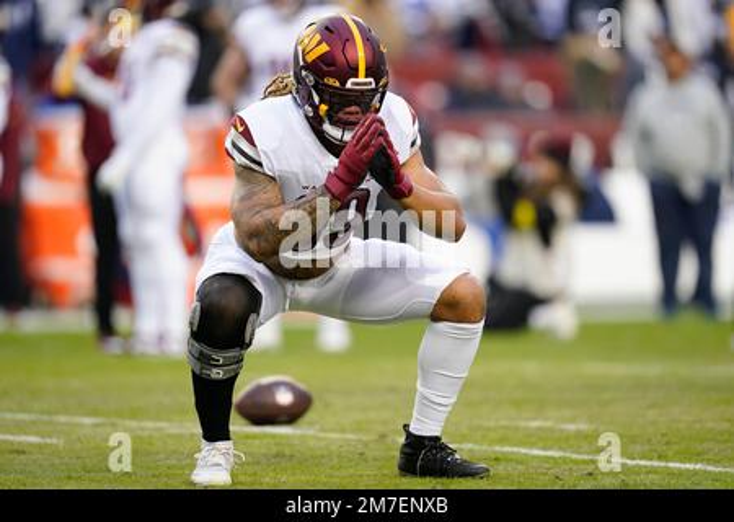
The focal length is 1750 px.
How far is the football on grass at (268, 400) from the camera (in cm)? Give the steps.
Edge pixels: (235, 402), (312, 402)
True size ≈ 35.3 cm
Apparent size = 312 - 235 = 77 px
Distance = focal length · true size / apparent size = 1750 · 35.3 / 77 = 802.3 cm
